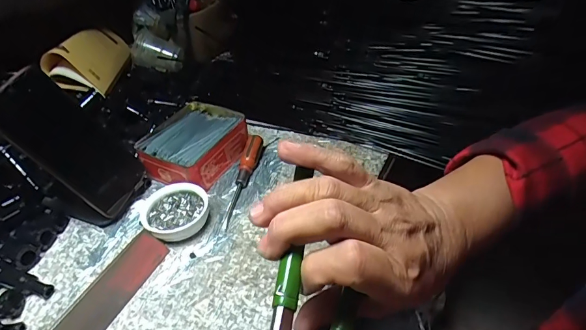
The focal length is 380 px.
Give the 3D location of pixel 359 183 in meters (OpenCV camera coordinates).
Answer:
(0.038, 0.010, 0.221)

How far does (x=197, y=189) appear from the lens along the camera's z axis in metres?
0.445

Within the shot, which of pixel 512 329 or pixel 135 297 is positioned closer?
pixel 135 297

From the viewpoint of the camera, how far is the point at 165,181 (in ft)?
1.600

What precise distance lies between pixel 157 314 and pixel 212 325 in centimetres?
5.6

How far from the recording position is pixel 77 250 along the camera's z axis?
425 mm

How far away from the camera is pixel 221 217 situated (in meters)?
0.442

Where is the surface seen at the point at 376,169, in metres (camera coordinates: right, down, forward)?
(0.105, 0.006, 0.484)

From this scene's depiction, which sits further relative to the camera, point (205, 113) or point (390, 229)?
point (205, 113)

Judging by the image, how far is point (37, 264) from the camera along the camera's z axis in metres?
0.414

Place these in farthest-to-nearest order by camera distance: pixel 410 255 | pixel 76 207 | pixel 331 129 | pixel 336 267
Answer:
pixel 331 129
pixel 76 207
pixel 410 255
pixel 336 267

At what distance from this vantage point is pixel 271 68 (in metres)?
0.621

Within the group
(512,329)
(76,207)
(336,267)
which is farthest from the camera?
(512,329)

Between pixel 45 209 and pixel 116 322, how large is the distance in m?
0.205

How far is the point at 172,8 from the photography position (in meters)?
0.725

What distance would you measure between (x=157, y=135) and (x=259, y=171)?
145mm

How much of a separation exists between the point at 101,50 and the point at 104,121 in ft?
0.635

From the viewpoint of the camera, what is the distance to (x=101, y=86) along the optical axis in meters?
0.574

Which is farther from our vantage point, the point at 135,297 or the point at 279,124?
the point at 279,124

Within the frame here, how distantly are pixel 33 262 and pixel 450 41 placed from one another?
587 mm

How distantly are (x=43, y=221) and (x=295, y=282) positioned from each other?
1.263 feet

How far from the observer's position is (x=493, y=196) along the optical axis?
0.874ft

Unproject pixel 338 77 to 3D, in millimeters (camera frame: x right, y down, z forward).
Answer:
(70, -132, 583)
